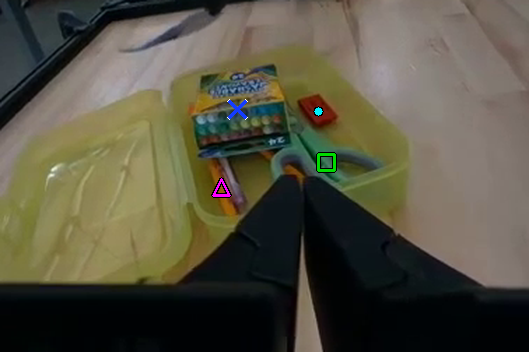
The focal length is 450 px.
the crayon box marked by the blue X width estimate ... 0.073m
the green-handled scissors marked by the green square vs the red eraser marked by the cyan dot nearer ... the green-handled scissors
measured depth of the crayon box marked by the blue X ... 0.351m
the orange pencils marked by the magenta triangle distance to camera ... 0.315m
